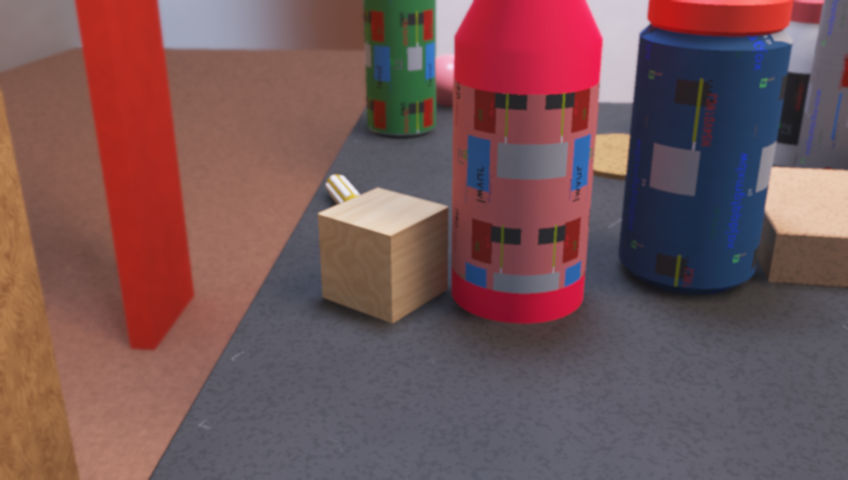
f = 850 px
[request] What does the block at (x=384, y=253) measure across? No need to be exact. Tell me briefly.
[reply] That'd be about 0.06 m.
[request] The jar at (x=703, y=141) and the block at (x=384, y=253): distance? No need to be exact. Tell me briefly.
[reply] Straight line: 0.15 m.
